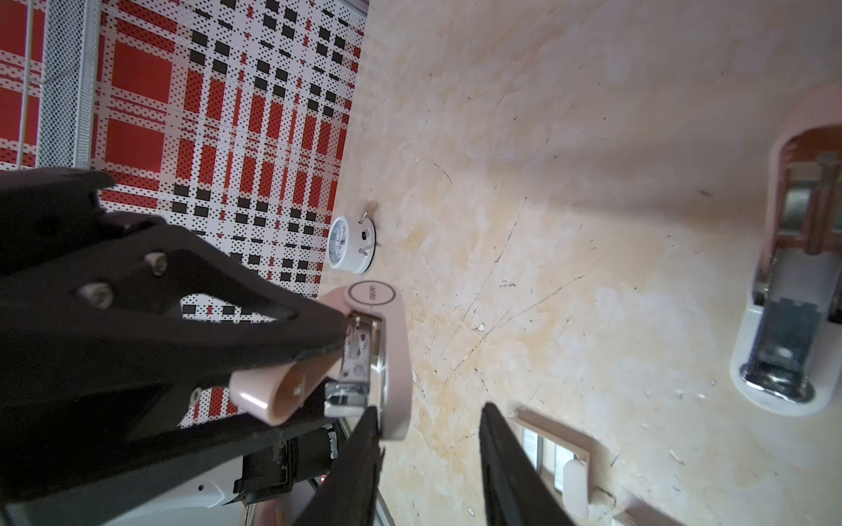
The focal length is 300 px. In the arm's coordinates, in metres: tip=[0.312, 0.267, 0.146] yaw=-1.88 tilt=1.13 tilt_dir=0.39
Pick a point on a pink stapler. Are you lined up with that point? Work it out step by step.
Pink stapler: at (394, 360)
Where the gripper would land if it went straight down: (423, 425)
Gap right in the image ≈ -0.003 m
Gap up in the image ≈ 0.019 m
Image right, in the arm's axes = (cos(yaw), sin(yaw)) = (cos(-1.88), sin(-1.88)) = (-0.304, -0.953)
Image up, in the arm's axes = (-sin(yaw), cos(yaw)) = (0.953, -0.304)
Move = gap right × image right + gap up × image up = -0.003 × (-0.304, -0.953) + 0.019 × (0.953, -0.304) = (0.019, -0.003) m
Target = tip + move = (0.312, 0.267) + (0.019, -0.003) = (0.331, 0.264) m
Length of the move = √(0.019² + (-0.003)²) = 0.019 m
Lined up (within 0.02 m)? 0.019 < 0.02, so yes
